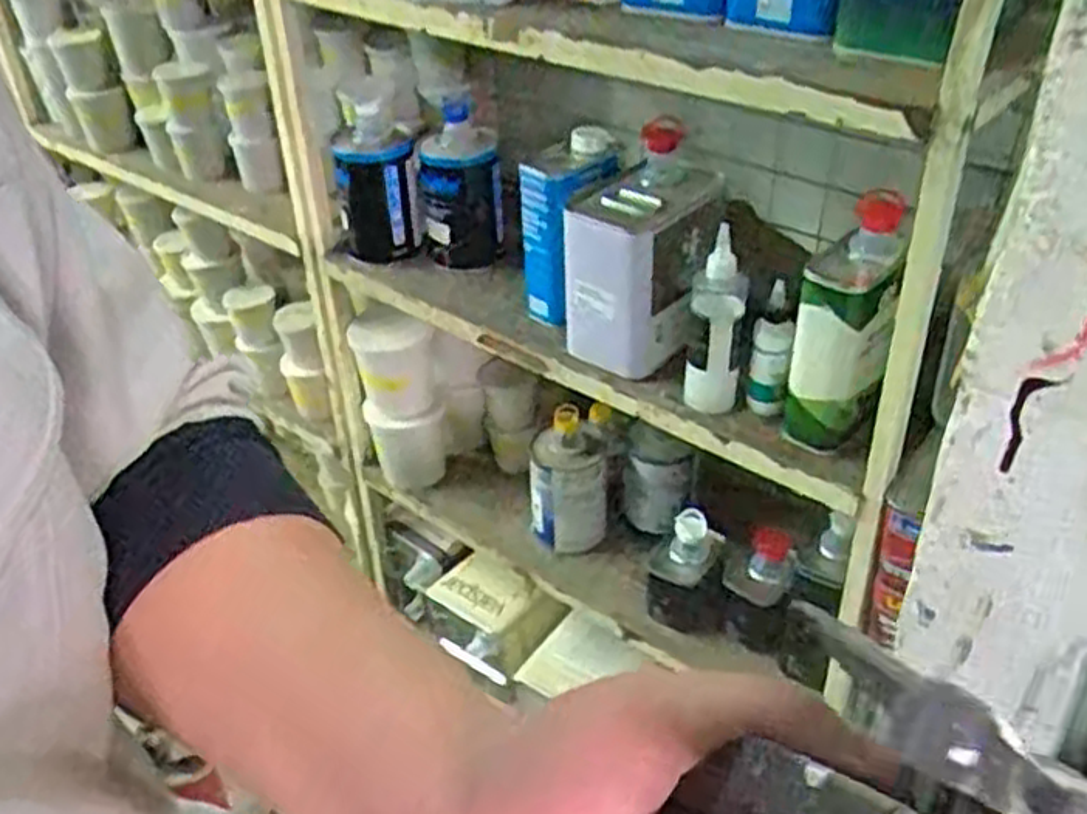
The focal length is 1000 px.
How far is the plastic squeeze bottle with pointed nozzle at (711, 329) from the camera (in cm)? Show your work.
Edges: (727, 222), (709, 415)
True size: about 17.8 cm
Size in the image = sqrt((727 - 709)^2 + (415 - 222)^2) = 194 px
Distance = focal length * true size / size in the image = 1000 * 17.8 / 194 = 91.8 cm
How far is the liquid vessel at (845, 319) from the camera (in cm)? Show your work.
Edges: (865, 193), (823, 451)
True size: about 23.0 cm
Size in the image = sqrt((865 - 823)^2 + (451 - 193)^2) = 261 px
Distance = focal length * true size / size in the image = 1000 * 23.0 / 261 = 88.1 cm
